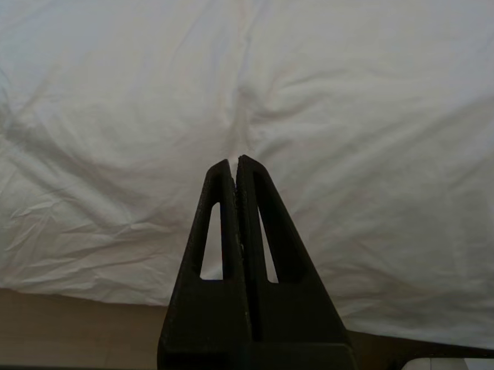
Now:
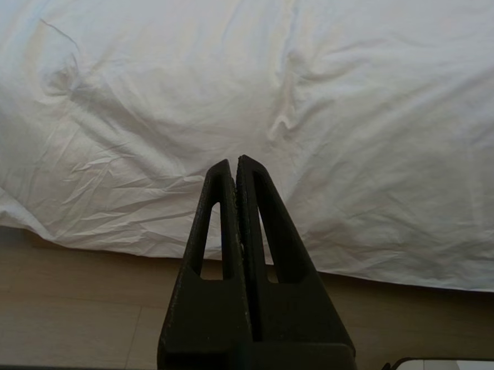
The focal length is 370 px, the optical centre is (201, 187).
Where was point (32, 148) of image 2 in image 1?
out of view
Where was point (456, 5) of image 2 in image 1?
[429, 27]
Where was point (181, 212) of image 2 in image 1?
[134, 258]
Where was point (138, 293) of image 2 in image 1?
[107, 329]
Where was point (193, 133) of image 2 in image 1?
[137, 177]
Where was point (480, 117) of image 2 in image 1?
[459, 159]
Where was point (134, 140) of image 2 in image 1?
[75, 183]
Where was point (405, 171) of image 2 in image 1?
[376, 218]
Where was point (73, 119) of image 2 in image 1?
[8, 160]
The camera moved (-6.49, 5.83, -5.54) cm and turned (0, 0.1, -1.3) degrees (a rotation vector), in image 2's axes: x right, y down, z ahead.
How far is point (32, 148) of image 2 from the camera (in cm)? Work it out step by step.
Same point in image 1: out of view, so can't triangulate
Depth ≈ 54.0 cm
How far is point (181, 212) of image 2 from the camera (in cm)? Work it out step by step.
Same point in image 1: (134, 258)
Lens distortion: small
Without the rotation = (134, 258) rotated by (0, -0.1, 1.3) degrees = (132, 256)
Disparity in x = 132 − 181 = -49 px
Pixels from centre = 132 − 201 = -69 px
Depth = (focal length × move right − pixels from centre × move ahead) ÷ disparity = (370 × (-6.49) − (-69) × (-5.54)) ÷ (-49) = (-2401.3 − 382.26) ÷ (-49) = -2783.56 ÷ (-49) = 56.8 cm
